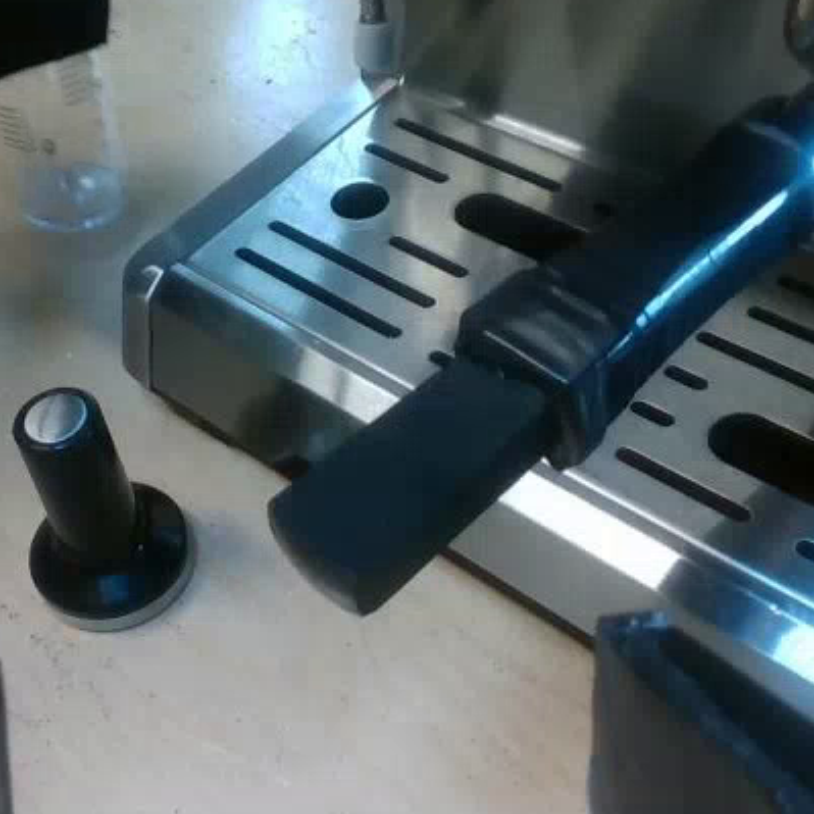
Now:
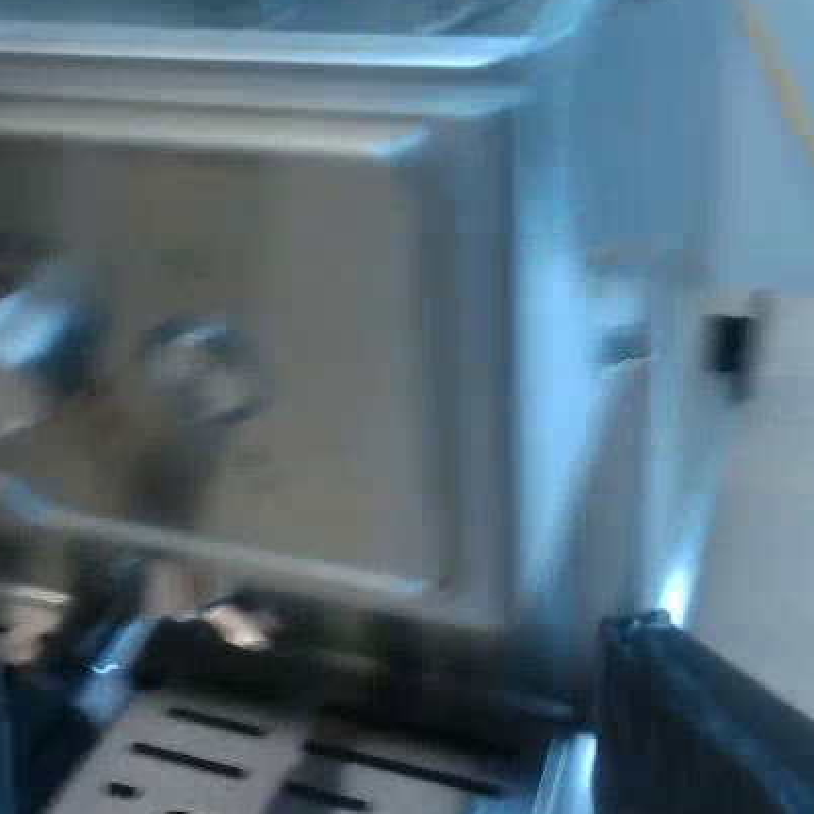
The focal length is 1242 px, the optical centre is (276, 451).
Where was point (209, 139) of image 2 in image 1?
out of view
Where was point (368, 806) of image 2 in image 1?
out of view
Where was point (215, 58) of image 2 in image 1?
out of view
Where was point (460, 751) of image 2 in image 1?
out of view
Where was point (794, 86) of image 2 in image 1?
out of view
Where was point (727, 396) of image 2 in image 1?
out of view
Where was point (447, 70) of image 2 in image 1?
out of view
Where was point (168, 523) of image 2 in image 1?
out of view
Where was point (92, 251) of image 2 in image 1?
out of view
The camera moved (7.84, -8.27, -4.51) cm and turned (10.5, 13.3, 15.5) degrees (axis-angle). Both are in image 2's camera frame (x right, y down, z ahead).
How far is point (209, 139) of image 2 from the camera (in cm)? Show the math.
In image 1: out of view, so can't triangulate
Depth by eye ≈ 16.6 cm
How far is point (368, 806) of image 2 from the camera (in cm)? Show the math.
In image 1: out of view, so can't triangulate
Depth by eye ≈ 38.0 cm
